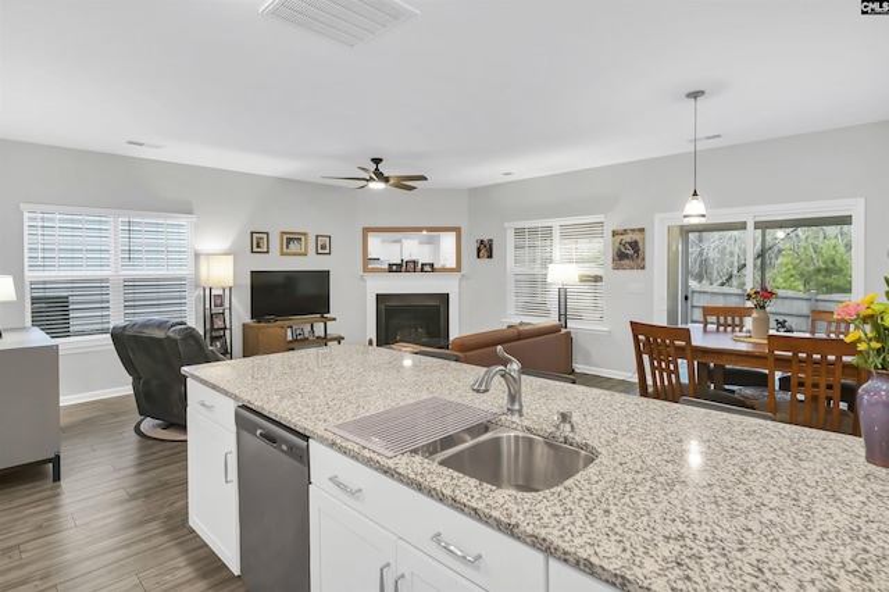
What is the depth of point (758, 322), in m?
3.510
